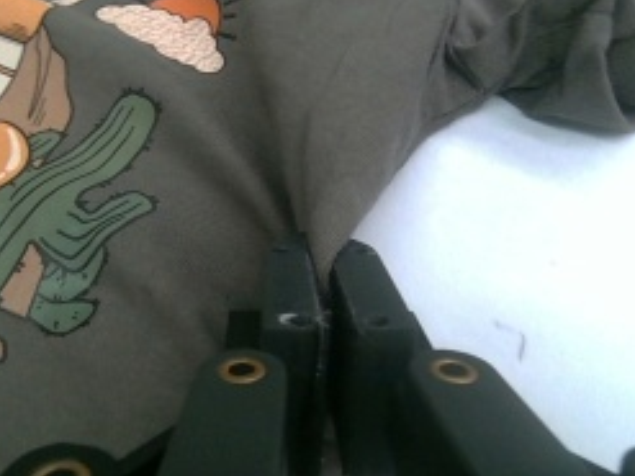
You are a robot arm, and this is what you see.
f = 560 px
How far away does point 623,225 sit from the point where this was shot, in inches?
5.3 in
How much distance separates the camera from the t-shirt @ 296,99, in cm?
13.2 cm
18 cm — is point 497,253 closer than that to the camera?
Yes
